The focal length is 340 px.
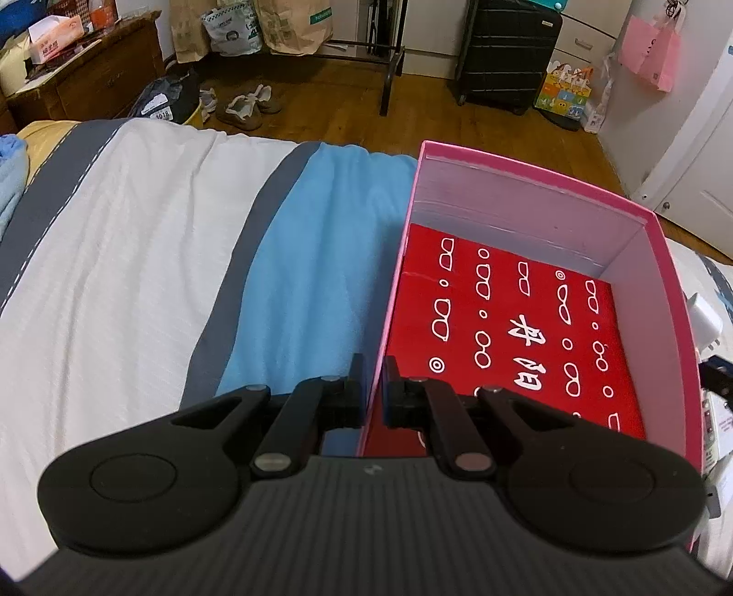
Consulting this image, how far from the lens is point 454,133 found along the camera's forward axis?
3.706ft

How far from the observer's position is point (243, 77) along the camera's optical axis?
4.049ft

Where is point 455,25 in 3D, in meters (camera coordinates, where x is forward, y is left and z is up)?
(1.098, -0.353, 1.080)

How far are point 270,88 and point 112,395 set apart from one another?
3.968ft

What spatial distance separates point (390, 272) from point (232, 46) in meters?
1.277

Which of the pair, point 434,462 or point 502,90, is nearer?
point 434,462

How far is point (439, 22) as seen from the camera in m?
1.096

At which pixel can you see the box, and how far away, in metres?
(527,184), 0.223 metres

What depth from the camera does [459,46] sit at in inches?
46.69

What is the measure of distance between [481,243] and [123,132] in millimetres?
496

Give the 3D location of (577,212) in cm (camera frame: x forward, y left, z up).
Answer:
(22.6, -15.9, 5.6)

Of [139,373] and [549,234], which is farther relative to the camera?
[549,234]

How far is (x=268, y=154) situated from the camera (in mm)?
358

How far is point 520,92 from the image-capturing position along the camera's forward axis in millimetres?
1169

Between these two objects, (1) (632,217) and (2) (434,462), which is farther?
(1) (632,217)

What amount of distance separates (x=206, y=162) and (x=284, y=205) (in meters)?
0.128

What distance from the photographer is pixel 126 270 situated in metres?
0.261

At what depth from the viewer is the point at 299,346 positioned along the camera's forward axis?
0.789 feet
